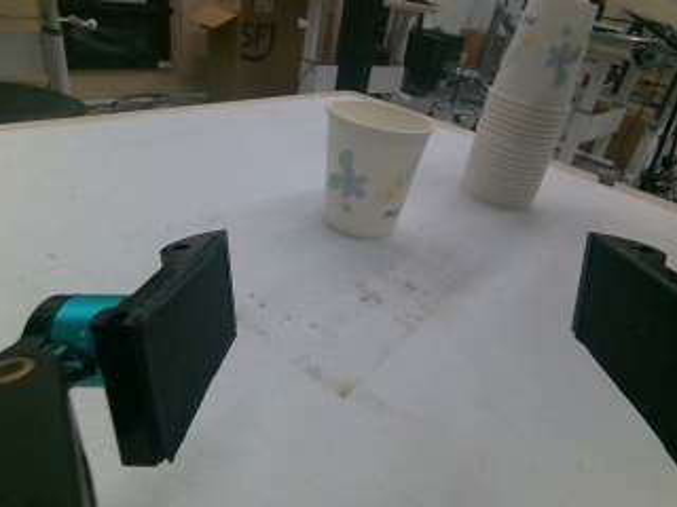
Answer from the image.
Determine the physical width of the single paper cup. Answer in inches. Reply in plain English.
Just about 2.3 inches.

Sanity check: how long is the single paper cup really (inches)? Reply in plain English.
3.9 inches or so.

